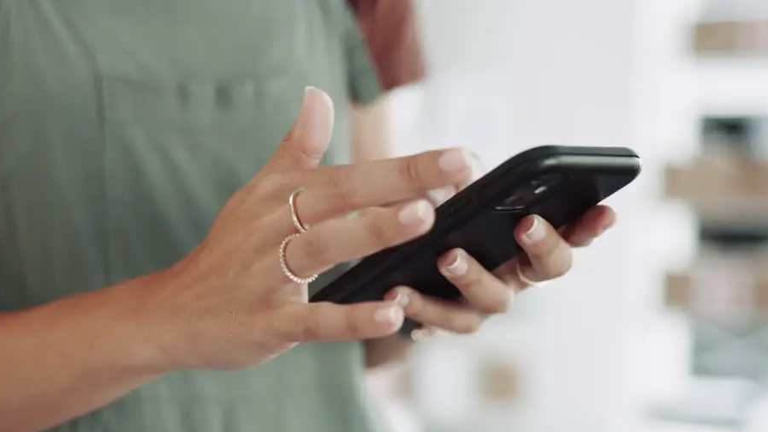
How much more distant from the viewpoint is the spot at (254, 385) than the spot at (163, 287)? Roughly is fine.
124 millimetres

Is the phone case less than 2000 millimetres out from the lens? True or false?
true

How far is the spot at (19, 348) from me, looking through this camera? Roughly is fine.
710 millimetres

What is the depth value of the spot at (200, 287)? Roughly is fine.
665 millimetres

